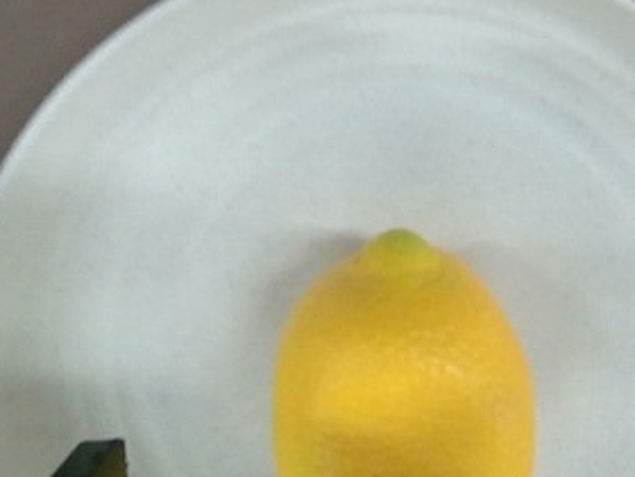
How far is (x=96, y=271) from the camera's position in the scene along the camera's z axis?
0.243 metres

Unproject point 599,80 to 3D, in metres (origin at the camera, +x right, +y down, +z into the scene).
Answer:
(0.072, -0.040, 0.216)

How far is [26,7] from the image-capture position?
24.6 cm

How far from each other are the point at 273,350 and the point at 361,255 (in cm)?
5.1

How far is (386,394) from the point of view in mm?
192

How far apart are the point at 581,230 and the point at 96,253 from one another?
0.129m

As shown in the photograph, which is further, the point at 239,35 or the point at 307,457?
the point at 239,35

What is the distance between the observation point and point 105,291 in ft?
0.805

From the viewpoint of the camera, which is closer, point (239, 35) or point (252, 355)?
point (239, 35)

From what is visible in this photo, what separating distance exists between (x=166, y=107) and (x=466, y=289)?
8.9 cm

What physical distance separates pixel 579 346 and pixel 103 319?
128mm

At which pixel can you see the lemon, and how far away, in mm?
(402, 421), 192 mm

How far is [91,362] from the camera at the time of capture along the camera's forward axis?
249 mm

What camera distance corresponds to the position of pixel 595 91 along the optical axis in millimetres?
217

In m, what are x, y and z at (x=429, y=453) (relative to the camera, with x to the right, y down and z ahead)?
(0.024, 0.046, 0.192)

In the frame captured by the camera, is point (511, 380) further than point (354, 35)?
No

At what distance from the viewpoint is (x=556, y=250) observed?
0.236m

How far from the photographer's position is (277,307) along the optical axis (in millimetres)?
248
